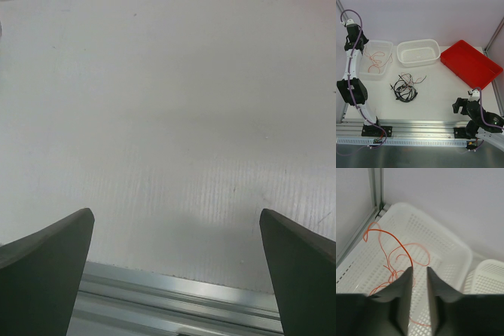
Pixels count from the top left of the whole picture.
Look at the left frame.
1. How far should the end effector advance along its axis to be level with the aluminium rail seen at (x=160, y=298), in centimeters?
1.2 cm or so.
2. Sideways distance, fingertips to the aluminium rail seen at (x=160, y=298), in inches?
Roughly 0.5 in left for the aluminium rail seen at (x=160, y=298).
